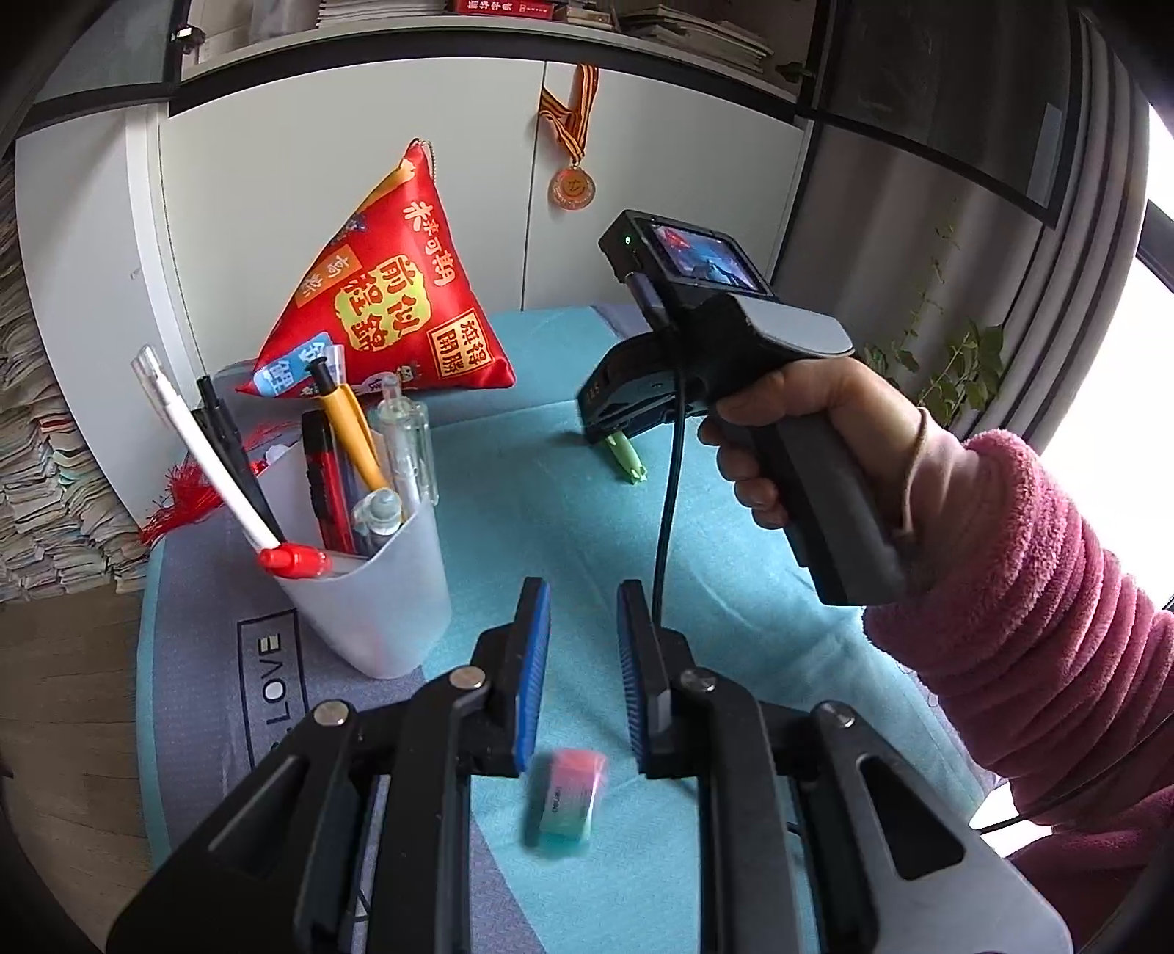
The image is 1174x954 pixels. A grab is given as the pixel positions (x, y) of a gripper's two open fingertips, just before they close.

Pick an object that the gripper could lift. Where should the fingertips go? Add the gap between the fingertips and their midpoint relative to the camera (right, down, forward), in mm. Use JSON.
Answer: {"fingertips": [[263, 614], [471, 467]], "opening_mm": 85, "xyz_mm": [-66, 17, 125]}

